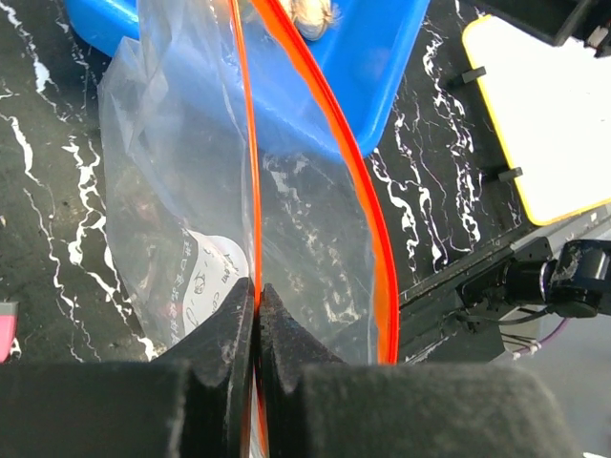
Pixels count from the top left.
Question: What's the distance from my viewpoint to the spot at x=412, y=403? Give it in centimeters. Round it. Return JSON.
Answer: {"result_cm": 3}

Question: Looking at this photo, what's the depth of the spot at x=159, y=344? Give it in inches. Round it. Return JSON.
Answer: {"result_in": 15}

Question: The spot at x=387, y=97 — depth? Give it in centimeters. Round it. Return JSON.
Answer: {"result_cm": 37}

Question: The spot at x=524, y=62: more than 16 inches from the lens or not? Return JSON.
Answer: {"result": true}

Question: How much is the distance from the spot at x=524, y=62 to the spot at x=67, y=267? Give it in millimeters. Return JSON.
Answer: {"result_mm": 608}

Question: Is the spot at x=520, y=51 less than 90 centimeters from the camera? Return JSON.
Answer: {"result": true}

